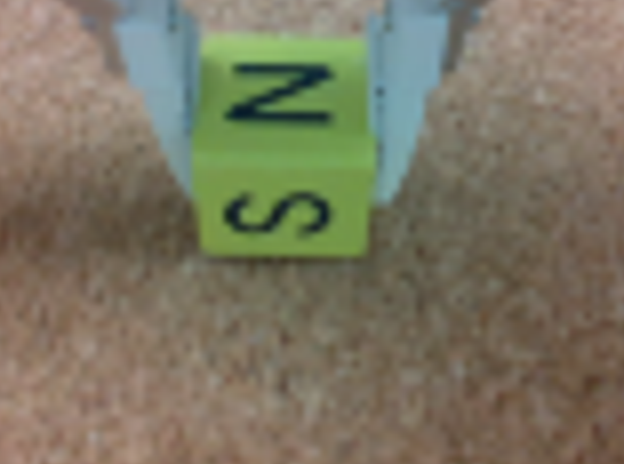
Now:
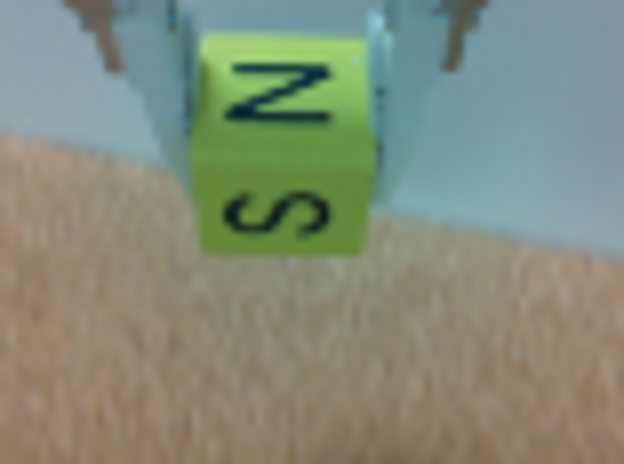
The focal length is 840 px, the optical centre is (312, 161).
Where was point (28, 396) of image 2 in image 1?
out of view
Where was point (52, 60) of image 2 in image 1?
out of view
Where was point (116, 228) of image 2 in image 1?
out of view
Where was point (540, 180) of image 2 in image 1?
out of view
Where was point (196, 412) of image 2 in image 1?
out of view
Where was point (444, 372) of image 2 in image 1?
out of view
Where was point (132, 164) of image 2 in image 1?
out of view
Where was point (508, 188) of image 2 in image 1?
out of view
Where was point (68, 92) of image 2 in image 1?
out of view
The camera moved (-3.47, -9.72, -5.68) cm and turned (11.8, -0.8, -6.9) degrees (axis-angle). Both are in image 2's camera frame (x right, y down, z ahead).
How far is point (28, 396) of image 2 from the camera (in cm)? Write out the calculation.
Same point in image 1: out of view, so can't triangulate
Depth by eye ≈ 30.1 cm
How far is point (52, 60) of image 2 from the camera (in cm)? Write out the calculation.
Same point in image 1: out of view, so can't triangulate
Depth by eye ≈ 37.1 cm
